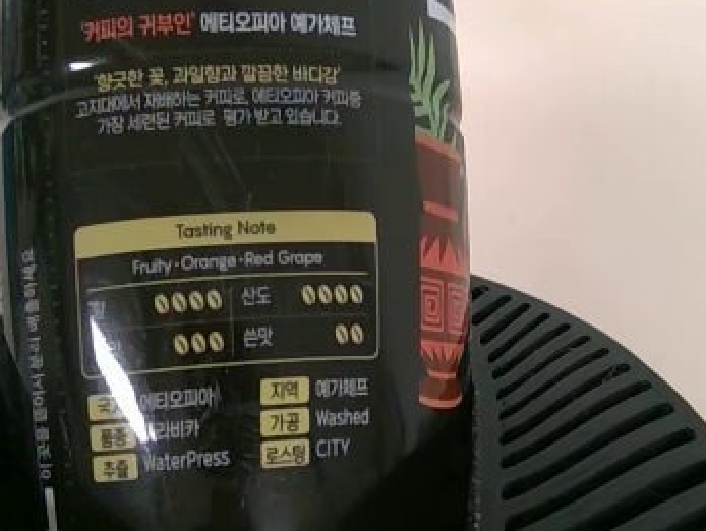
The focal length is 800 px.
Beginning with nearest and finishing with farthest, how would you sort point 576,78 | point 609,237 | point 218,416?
point 218,416
point 609,237
point 576,78

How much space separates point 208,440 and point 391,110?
1.65 inches

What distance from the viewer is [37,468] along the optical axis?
8.7cm

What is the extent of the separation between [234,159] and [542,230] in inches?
8.07

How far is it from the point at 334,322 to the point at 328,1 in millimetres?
36

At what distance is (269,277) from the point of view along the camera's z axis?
85 millimetres

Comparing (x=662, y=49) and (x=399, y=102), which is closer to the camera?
(x=399, y=102)

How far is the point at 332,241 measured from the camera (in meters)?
0.09

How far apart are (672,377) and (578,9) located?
16.6 cm

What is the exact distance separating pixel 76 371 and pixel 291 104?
3.7cm

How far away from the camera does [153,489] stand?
0.269ft

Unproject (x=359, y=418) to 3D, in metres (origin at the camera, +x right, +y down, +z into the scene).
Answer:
(0.001, 0.017, 0.087)

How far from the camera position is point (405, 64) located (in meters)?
0.09

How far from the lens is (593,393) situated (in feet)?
0.30

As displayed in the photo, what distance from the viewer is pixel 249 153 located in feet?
0.28

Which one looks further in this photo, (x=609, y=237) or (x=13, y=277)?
(x=609, y=237)

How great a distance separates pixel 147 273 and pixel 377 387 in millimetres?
28

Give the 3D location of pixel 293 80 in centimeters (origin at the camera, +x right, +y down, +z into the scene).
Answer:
(-0.7, -2.0, 8.8)

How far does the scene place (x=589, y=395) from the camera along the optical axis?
3.65 inches

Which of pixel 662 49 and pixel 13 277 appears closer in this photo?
pixel 13 277

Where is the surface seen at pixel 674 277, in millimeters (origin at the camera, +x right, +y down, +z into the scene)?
(103, 4, 263)

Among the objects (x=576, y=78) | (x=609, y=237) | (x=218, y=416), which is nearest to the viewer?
(x=218, y=416)

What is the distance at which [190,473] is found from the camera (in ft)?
0.27
